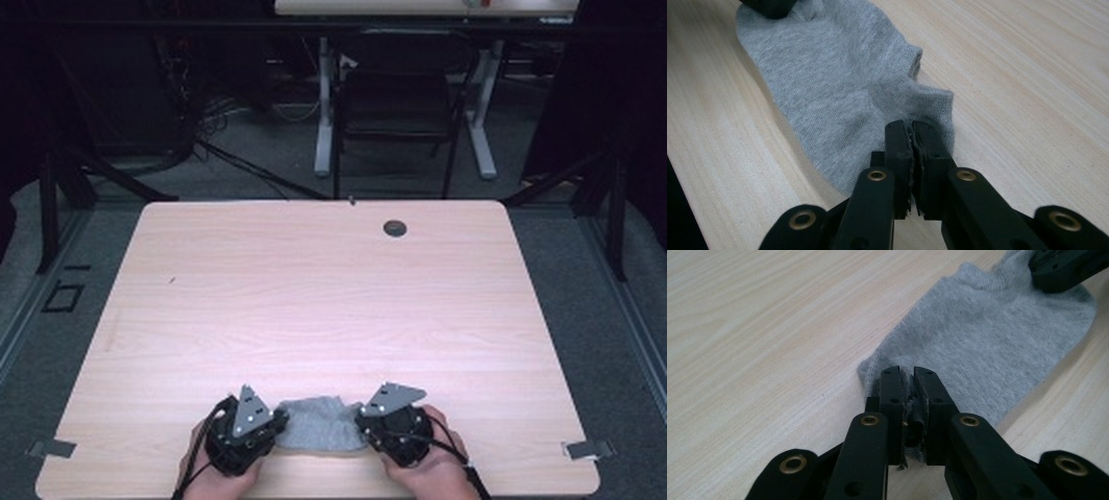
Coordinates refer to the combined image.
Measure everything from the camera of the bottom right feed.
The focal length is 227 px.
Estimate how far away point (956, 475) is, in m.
0.07
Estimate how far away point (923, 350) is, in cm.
12.2
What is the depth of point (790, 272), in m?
0.18
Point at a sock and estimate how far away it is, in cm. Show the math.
Position in the image: (990, 344)
Edge pixels: (924, 295), (1028, 393)
Apparent size = sqrt((1028 - 924)^2 + (393 - 295)^2) = 143 px
True size ≈ 8.2 cm
Depth = focal length * true size / apparent size = 227 * 8.2 / 143 = 13.0 cm
